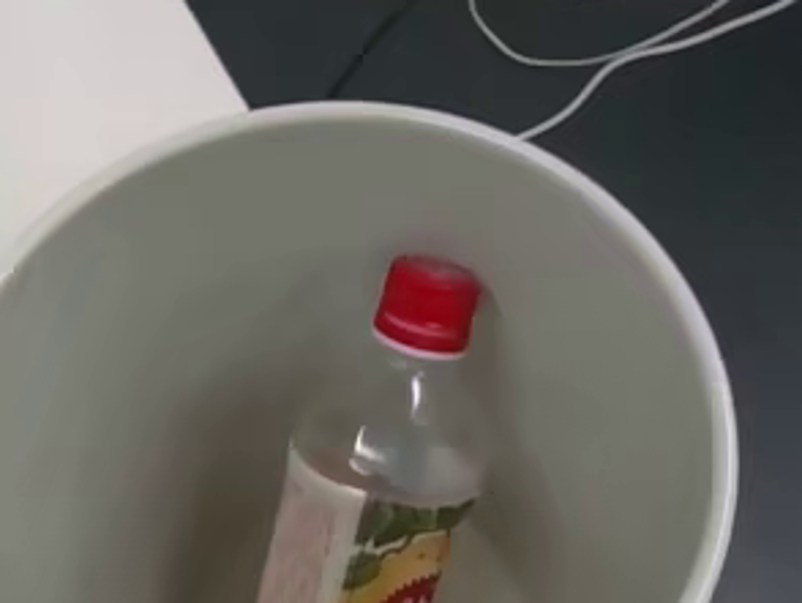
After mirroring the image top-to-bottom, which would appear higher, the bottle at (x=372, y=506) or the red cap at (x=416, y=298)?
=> the bottle
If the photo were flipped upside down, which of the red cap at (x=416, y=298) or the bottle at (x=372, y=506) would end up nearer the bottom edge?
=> the red cap
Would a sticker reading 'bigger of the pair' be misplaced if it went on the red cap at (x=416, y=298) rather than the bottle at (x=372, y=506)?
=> yes
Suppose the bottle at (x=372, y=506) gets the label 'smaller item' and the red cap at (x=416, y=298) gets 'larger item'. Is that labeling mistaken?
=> yes
